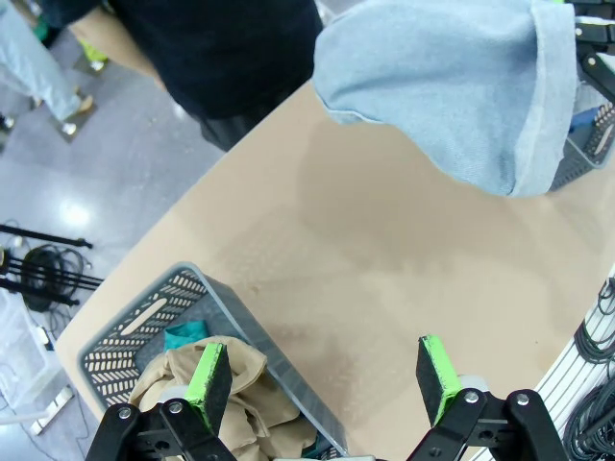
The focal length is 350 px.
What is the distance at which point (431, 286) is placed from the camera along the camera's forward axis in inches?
17.84

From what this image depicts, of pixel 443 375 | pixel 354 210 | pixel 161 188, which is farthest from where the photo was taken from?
pixel 161 188

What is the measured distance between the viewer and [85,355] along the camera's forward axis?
0.362 meters

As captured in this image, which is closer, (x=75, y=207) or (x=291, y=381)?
(x=291, y=381)

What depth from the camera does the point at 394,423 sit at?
0.418m

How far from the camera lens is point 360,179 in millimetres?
497

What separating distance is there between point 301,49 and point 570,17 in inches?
22.16

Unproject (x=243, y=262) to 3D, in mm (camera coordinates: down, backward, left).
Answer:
(44, -491, 90)

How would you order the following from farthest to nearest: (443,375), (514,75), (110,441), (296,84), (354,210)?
(296,84) → (354,210) → (514,75) → (443,375) → (110,441)

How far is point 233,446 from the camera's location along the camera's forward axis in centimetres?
26.1

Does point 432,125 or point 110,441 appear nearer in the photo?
point 110,441

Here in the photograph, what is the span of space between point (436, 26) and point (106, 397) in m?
0.499

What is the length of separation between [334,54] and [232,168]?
0.363m

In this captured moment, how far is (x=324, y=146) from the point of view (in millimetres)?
514

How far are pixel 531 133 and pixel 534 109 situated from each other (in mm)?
12

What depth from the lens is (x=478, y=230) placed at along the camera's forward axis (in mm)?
461

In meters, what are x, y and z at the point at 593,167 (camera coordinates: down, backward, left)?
(-0.083, -0.335, -0.370)

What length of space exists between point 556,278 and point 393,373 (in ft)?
0.948

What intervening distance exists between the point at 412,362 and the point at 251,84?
1.745 ft

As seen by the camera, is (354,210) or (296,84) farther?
(296,84)

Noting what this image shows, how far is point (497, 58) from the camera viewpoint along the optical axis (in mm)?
141

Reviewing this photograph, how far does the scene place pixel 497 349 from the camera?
1.385ft

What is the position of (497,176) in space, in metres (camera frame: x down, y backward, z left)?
(-0.029, -0.162, -0.099)
